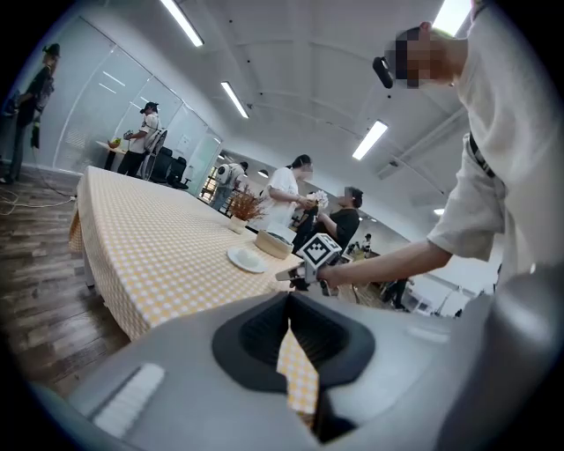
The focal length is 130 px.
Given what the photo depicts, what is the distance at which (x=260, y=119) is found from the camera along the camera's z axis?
3634 mm

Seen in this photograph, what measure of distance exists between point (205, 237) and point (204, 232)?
0.036 m

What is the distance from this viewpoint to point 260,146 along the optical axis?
389.2 cm

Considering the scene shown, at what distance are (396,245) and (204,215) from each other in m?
6.225

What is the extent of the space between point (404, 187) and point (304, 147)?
3396 millimetres

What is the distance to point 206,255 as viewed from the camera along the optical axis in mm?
360

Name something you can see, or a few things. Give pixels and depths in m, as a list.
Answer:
- plate [247, 259]: 0.453 m

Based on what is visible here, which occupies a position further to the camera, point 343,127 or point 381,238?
point 381,238

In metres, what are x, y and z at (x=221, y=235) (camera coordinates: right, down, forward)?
(-0.286, 0.045, 0.566)

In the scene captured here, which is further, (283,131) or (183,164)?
(283,131)

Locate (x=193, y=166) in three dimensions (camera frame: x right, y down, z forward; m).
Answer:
(-2.787, -1.825, 3.383)

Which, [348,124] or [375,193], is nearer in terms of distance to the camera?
[348,124]

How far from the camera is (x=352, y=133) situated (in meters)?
2.084

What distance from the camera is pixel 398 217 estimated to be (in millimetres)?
3526

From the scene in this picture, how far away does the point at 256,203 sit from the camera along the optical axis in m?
0.718

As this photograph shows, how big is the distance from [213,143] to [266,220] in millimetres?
4113

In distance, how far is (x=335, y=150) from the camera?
11.886 ft

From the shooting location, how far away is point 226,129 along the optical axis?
367.7 centimetres
